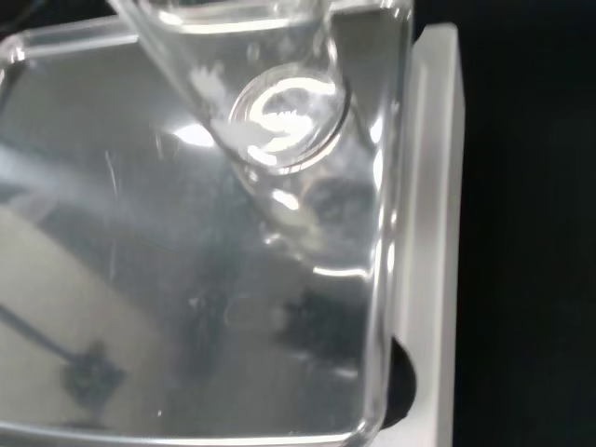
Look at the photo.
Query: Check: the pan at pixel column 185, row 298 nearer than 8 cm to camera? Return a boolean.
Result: False
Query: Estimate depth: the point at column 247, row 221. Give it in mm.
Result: Around 185 mm
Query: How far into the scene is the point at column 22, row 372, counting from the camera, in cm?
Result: Around 18.5 cm
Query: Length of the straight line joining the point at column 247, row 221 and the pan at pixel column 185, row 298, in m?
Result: Around 0.031 m
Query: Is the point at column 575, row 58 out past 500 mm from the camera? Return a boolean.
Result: False
